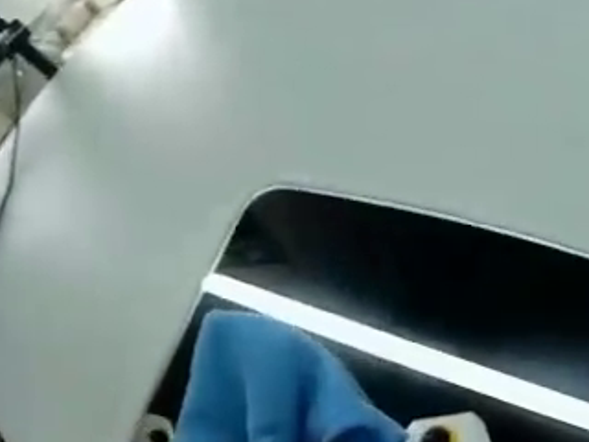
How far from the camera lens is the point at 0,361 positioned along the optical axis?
214 mm

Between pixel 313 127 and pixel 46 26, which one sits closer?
pixel 313 127

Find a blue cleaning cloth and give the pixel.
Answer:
(264, 395)

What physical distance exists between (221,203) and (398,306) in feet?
0.355

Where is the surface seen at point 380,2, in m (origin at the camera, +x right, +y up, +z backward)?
(0.068, 0.170, -0.261)

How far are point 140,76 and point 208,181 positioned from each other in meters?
0.195

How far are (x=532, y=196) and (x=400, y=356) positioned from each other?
9.0 cm

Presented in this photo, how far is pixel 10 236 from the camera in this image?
29.4 centimetres

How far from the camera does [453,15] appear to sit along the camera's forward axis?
0.227 metres

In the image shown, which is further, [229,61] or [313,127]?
[229,61]

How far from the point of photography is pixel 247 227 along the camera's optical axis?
0.596ft

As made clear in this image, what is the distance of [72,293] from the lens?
214mm

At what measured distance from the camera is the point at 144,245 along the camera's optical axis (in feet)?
0.684

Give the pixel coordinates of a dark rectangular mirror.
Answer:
(512, 321)

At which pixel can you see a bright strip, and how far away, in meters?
(457, 376), 0.116 meters

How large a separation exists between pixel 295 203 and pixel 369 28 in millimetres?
153

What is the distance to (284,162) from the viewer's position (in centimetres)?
20.2

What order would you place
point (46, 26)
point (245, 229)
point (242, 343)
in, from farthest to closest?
1. point (46, 26)
2. point (245, 229)
3. point (242, 343)

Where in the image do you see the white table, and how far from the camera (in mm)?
[420, 63], 209 mm

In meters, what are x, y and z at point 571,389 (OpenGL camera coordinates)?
(0.097, -0.051, -0.099)

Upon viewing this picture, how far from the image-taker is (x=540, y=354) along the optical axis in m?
0.109
